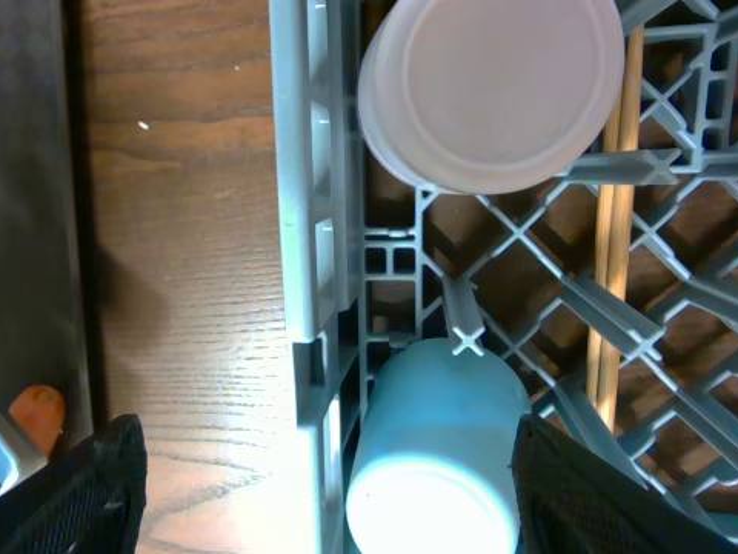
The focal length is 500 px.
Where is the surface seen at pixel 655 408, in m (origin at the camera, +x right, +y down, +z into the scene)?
(0.141, 0.065, 0.255)

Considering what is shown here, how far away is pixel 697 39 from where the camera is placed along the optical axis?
20.7 cm

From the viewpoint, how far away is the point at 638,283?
0.24 m

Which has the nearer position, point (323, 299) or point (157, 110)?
point (323, 299)

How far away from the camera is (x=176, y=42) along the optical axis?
0.807ft

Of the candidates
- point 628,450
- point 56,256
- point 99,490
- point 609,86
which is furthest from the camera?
point 56,256

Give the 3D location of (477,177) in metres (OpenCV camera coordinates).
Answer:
(0.026, -0.024, 0.123)

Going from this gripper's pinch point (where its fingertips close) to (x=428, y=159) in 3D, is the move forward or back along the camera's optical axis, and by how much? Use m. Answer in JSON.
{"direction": "forward", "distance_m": 0.027}

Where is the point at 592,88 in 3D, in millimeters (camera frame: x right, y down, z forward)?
(50, -42, 115)

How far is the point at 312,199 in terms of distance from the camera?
0.16 metres

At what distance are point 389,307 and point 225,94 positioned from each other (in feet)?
0.45

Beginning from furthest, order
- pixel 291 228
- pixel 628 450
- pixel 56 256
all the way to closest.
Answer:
pixel 56 256
pixel 628 450
pixel 291 228

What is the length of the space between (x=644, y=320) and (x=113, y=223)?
0.26 meters

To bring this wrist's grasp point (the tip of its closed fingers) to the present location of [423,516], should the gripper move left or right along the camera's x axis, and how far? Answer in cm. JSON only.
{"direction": "right", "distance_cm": 2.4}

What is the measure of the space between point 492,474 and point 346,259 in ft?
0.31

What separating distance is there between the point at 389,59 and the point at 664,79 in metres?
0.16

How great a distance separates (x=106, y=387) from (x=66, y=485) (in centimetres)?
25.7

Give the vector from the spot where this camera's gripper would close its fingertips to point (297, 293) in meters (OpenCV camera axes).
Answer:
(-0.016, -0.029, 0.064)

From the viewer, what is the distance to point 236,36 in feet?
0.80

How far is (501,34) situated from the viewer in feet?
0.37

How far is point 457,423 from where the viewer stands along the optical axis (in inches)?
6.97

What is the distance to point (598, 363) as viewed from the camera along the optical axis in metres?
0.23

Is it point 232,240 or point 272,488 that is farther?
point 272,488

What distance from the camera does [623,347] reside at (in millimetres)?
164

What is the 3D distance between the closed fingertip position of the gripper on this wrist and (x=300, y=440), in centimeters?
8.0

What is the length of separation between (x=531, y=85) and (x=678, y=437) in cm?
22.1

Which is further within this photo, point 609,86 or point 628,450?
point 628,450
